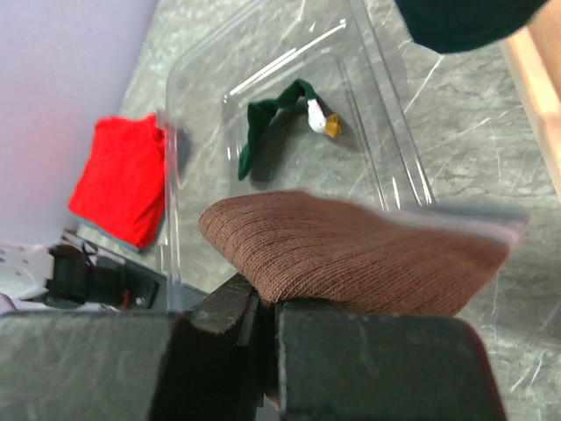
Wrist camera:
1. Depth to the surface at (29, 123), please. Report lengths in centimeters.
70.5 cm
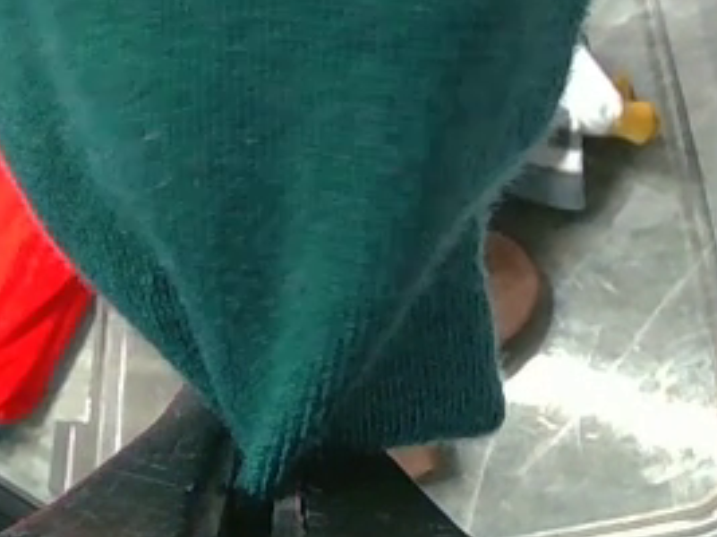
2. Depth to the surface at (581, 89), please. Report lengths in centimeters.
42.9 cm
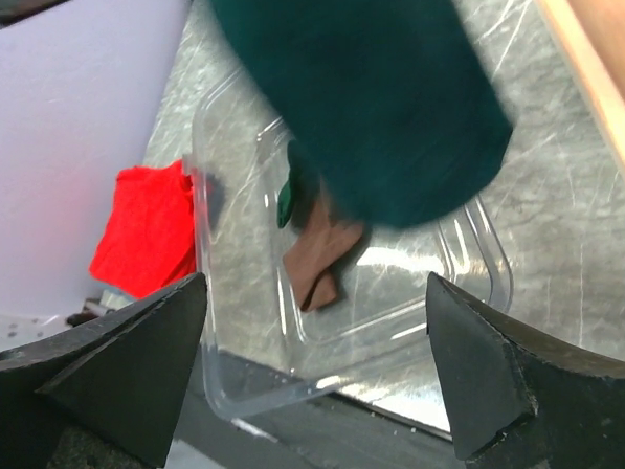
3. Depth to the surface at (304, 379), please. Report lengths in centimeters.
44.8 cm
